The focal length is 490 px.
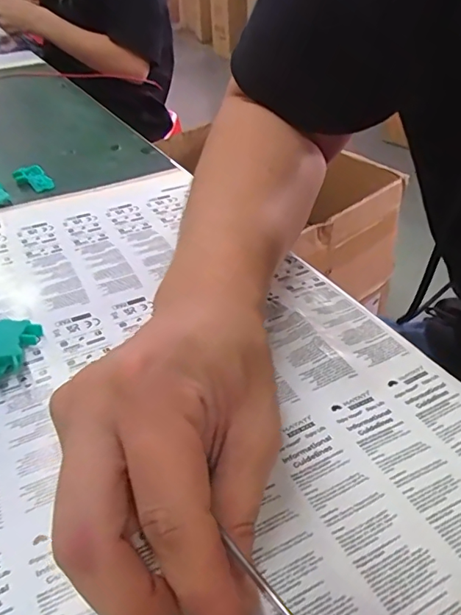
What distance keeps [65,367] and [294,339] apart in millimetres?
126

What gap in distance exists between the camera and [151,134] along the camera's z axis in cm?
110.4

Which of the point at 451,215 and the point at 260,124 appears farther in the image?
the point at 260,124

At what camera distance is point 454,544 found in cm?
18.4

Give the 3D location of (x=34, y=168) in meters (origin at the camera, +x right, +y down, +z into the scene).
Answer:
(-0.185, -0.130, 0.466)

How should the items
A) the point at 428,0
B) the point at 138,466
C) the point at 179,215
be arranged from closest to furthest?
the point at 138,466, the point at 428,0, the point at 179,215

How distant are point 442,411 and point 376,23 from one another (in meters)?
0.229

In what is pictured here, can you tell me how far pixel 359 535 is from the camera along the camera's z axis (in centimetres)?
18.8

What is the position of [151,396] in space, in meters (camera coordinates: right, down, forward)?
(-0.024, 0.027, 0.149)

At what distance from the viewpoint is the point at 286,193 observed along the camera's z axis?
30.4 centimetres

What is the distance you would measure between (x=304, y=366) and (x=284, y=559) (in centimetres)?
10.2

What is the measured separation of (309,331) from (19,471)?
163mm

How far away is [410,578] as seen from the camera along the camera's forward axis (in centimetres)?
17.5

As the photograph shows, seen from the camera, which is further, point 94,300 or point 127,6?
point 127,6

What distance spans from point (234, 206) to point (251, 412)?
5.47 inches

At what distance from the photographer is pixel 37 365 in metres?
0.265

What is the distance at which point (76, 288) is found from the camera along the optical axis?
32.0 cm

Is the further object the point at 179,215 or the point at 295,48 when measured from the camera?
the point at 179,215

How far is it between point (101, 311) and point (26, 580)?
159mm

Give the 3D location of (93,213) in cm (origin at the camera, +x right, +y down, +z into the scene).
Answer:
(-11.1, -7.6, 40.2)

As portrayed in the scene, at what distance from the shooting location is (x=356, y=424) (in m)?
0.231

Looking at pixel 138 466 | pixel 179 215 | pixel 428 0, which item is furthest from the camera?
pixel 179 215

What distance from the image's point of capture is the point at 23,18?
999 millimetres
